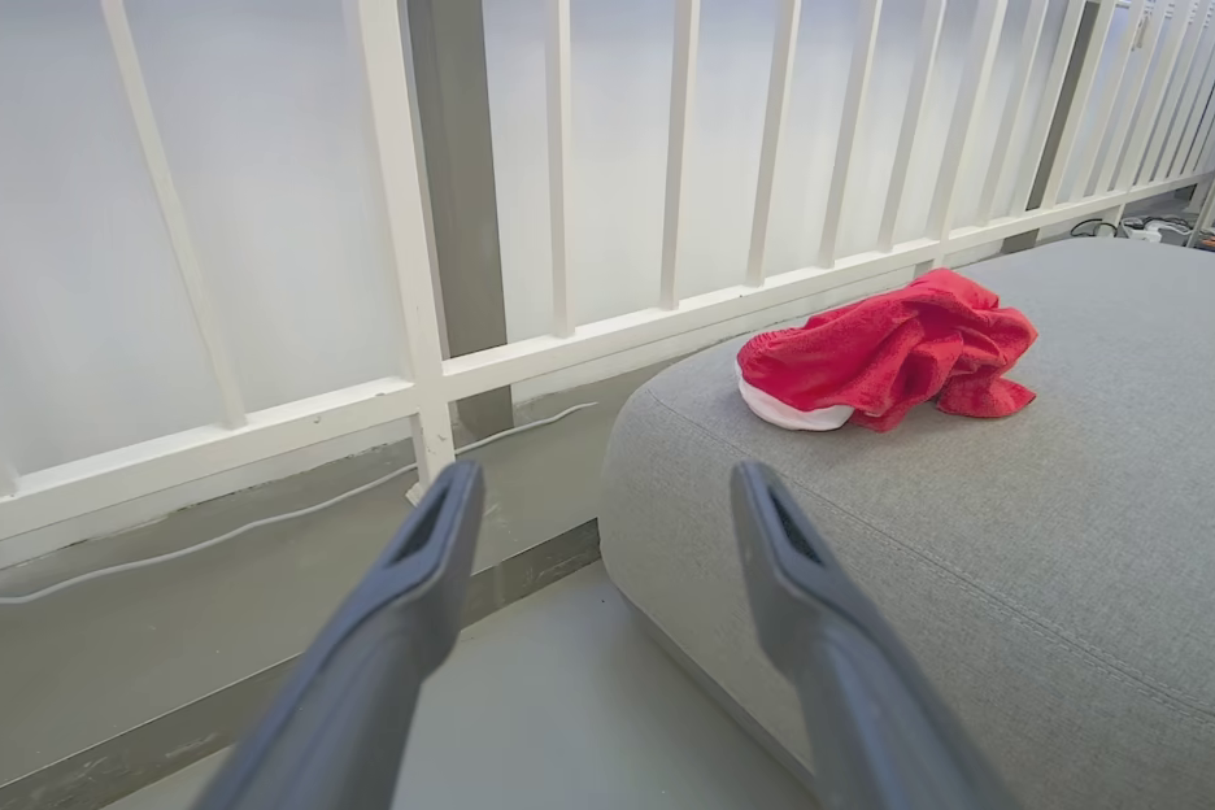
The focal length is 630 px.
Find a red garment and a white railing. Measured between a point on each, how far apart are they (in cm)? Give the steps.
Red garment: at (928, 339), depth ≈ 43.0 cm
White railing: at (1165, 79), depth ≈ 162.1 cm
Offset across the image ≈ 161.3 cm
Depth offset = 162.1 − 43.0 = 119.1 cm
Straight-line distance = √(offset across the image² + depth offset²) = √(161.3² + 119.1²) = 200.5 cm
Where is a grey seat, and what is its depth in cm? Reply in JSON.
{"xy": [1131, 549], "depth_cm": 36.2}
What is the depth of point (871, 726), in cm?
6.4
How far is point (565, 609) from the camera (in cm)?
78.2
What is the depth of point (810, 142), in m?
1.152
